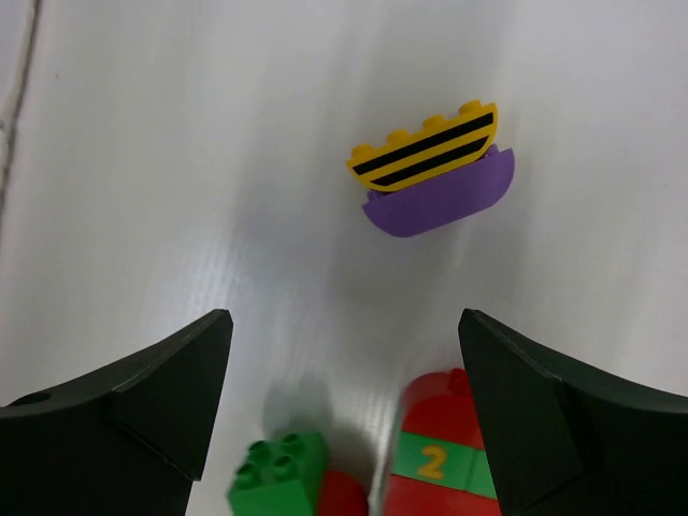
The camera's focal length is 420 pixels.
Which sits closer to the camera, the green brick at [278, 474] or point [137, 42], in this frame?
The green brick at [278, 474]

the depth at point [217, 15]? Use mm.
206 millimetres

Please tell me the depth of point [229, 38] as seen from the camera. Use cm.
20.6 centimetres

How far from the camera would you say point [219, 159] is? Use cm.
20.8 centimetres

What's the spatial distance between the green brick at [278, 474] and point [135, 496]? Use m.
0.089 metres

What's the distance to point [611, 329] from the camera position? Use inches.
7.6 inches

